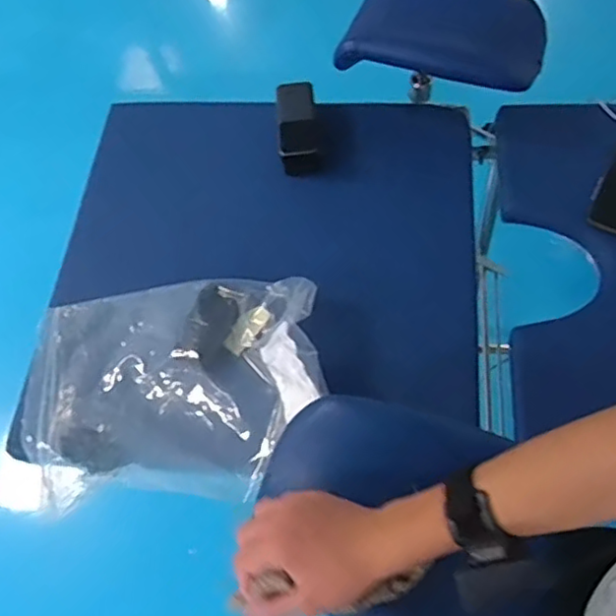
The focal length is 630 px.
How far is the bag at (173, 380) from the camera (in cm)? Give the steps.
Edge pixels: (23, 392), (324, 392)
Real size ≈ 34.7 cm
Size in pixels = 324 - 23 = 301 px
Distance = focal length · real size / size in pixels = 630 · 34.7 / 301 = 72.6 cm
